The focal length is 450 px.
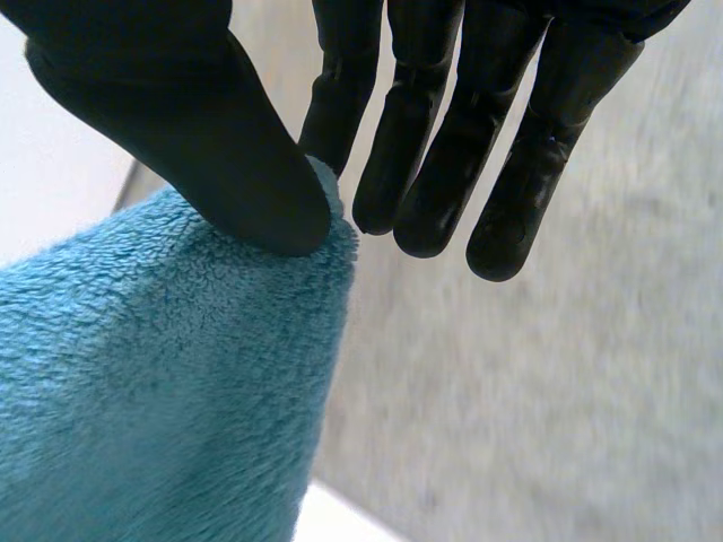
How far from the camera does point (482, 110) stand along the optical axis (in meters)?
0.128

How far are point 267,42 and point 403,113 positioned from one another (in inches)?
31.60

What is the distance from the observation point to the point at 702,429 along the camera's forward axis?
1.738 ft

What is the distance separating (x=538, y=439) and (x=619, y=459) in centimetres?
9.6

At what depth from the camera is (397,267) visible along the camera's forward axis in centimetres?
68.7

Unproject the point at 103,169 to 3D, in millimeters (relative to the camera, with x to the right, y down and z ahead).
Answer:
(-485, -186, 843)

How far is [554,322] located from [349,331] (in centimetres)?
29.8

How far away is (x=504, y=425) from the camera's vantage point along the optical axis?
0.607 meters

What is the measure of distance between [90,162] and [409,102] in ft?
2.826

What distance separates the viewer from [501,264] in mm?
115

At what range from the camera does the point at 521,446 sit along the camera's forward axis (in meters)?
0.597

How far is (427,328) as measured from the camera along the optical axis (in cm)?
65.9

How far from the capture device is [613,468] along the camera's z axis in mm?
557

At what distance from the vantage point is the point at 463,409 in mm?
628

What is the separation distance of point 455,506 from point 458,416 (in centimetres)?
12.3

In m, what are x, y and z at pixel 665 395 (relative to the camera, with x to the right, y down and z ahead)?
(0.382, 0.159, 0.546)

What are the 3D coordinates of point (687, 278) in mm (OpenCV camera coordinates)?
(413, 14, 551)

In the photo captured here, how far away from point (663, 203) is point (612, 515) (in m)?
0.401
